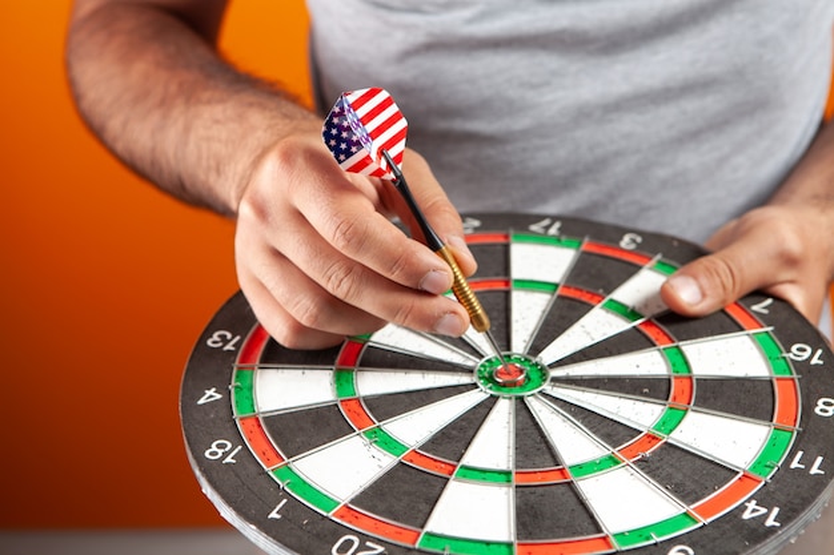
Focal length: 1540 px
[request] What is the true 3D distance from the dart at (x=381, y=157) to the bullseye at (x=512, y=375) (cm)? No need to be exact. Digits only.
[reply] 12
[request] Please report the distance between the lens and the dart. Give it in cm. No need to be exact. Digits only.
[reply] 64
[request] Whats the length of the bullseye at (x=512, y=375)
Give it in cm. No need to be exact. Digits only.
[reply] 3
